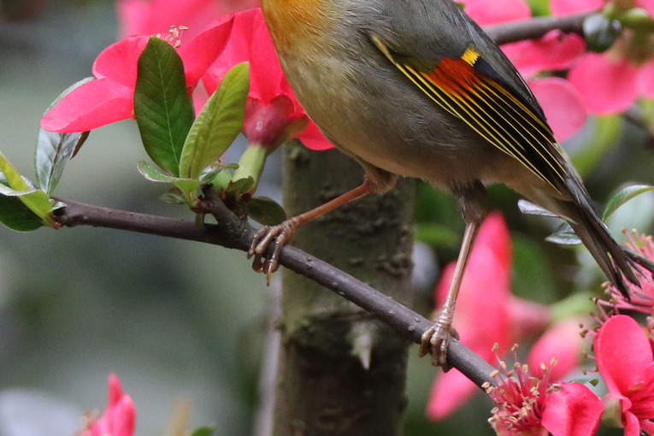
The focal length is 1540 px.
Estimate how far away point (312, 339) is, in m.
0.33
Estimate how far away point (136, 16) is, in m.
0.42
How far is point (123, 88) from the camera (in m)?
0.28
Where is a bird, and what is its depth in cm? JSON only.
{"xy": [390, 63], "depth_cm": 32.6}
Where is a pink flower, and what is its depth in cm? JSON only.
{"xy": [486, 305], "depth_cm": 36.9}
